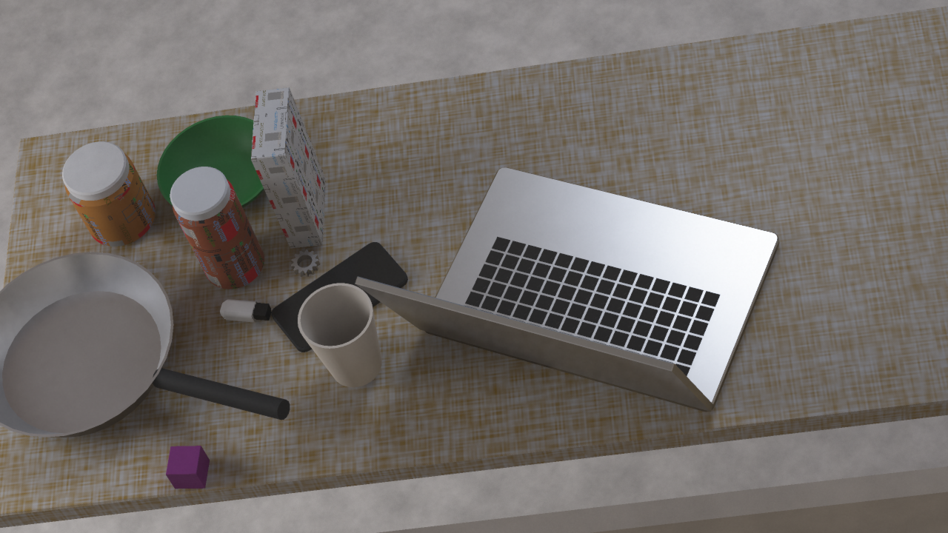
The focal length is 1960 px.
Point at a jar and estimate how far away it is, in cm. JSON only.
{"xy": [217, 227], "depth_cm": 213.2}
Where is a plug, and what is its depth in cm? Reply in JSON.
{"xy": [245, 311], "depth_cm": 219.3}
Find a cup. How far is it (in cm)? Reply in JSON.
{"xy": [339, 325], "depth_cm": 213.3}
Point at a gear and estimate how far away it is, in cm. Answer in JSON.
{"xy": [302, 257], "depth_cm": 223.6}
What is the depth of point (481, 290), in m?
2.159
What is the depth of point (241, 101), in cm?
333.5
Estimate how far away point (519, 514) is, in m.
2.814
